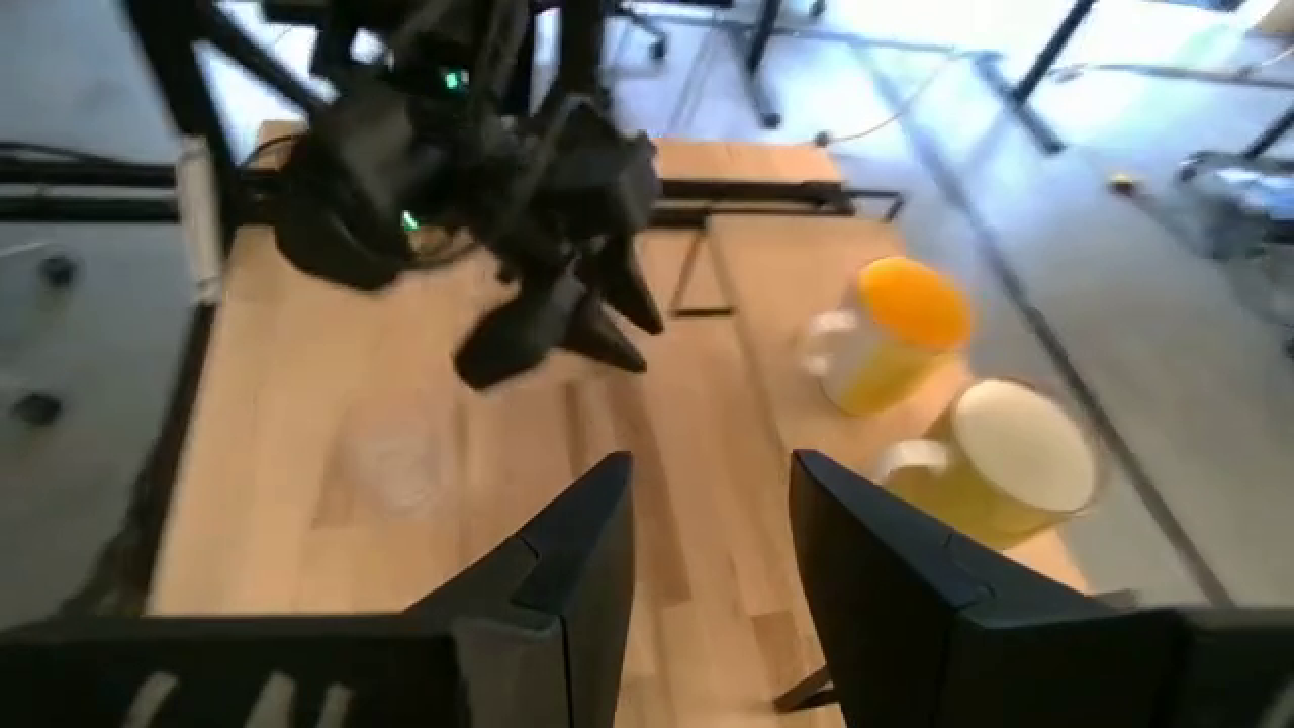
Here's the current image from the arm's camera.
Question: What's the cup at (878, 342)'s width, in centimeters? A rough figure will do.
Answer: 8 cm or so.

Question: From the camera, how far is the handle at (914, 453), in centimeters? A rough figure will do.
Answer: Close to 37 cm.

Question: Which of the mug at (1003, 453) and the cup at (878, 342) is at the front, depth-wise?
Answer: The nearer one is the mug.

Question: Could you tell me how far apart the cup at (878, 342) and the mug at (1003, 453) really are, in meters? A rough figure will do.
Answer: approx 0.11 m

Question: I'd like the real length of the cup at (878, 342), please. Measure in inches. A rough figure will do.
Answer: It's about 5 in long.

